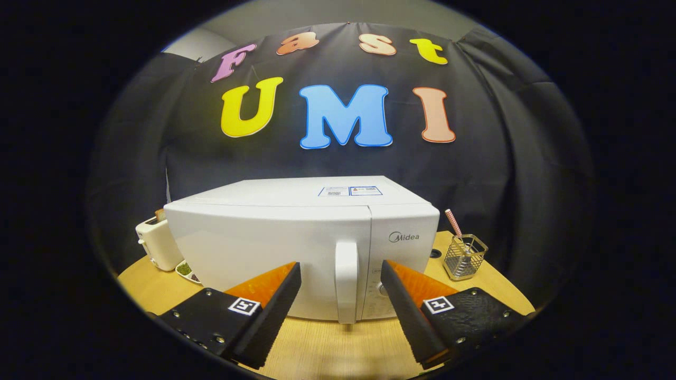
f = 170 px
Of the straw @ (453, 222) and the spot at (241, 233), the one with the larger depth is the straw @ (453, 222).
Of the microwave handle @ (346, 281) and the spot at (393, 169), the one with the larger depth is the spot at (393, 169).
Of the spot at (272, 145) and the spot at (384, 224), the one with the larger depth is the spot at (272, 145).
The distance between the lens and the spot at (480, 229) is 533 millimetres.
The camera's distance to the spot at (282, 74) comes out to 518 millimetres.
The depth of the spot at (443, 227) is 595 millimetres.
